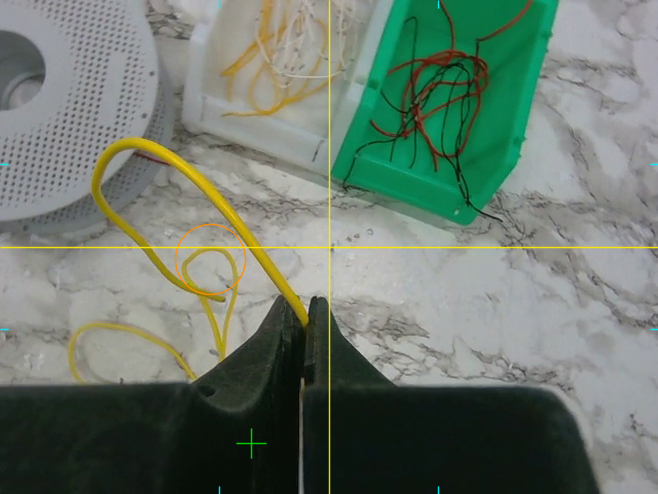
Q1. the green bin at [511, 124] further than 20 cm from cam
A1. yes

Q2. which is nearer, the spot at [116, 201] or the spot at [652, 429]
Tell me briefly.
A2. The spot at [116, 201], by the look of it.

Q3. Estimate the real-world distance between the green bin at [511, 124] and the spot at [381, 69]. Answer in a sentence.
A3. I'd say 10.4 cm.

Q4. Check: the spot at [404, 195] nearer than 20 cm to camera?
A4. no

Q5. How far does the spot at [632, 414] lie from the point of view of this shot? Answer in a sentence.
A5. I'd say 40.3 cm.

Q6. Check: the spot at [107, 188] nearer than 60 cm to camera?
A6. yes

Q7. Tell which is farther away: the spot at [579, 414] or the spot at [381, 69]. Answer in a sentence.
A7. The spot at [579, 414] lies farther out.

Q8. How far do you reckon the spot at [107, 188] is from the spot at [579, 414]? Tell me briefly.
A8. roughly 44.4 cm

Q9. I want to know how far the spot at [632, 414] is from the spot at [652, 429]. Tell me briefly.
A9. Estimated: 2.4 cm.

